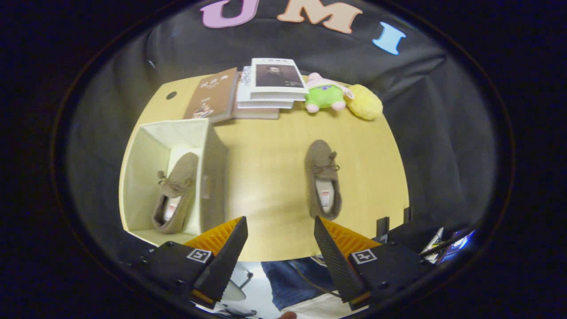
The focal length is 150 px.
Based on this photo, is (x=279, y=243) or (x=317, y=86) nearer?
(x=279, y=243)

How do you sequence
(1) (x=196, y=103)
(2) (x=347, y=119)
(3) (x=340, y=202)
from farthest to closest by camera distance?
(2) (x=347, y=119)
(1) (x=196, y=103)
(3) (x=340, y=202)

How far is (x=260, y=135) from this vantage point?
0.414 metres

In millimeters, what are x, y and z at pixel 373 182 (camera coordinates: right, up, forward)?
(291, -68, 427)

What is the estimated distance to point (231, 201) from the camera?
13.02 inches

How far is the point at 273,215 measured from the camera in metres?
0.339

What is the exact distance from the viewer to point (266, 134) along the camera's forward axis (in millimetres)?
417

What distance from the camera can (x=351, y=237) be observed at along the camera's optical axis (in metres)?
0.094

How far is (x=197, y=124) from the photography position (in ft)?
0.732

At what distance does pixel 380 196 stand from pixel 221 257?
0.508m

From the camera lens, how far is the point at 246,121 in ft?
1.384

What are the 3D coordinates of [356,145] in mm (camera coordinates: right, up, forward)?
(245, 80, 470)

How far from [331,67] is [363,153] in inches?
23.25

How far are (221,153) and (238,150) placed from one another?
0.076 meters

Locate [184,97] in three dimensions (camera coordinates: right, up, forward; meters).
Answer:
(-0.425, 0.320, 0.421)

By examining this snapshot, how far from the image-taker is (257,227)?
31.9 cm

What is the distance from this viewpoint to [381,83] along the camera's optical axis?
614mm

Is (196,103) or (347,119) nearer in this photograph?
(196,103)

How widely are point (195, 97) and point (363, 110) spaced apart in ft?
2.000

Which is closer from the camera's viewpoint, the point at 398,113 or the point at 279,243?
the point at 279,243

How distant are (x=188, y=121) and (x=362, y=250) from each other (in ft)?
1.020

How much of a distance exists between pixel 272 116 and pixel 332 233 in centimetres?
40.6

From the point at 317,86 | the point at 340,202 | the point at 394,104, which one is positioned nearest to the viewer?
the point at 340,202
